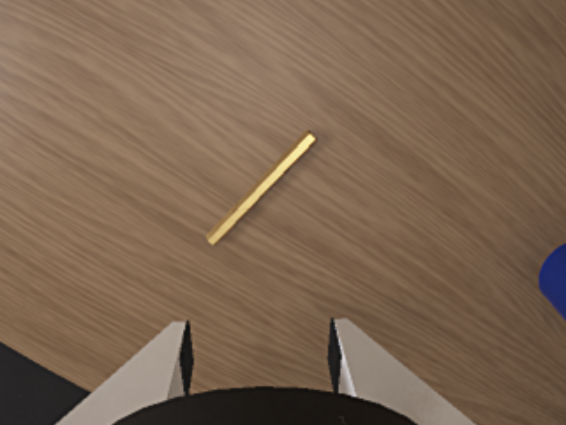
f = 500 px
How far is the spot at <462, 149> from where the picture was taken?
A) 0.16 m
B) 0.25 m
B
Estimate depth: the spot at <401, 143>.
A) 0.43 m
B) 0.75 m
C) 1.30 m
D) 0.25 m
D
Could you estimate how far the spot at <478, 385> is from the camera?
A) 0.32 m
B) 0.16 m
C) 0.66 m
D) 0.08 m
A
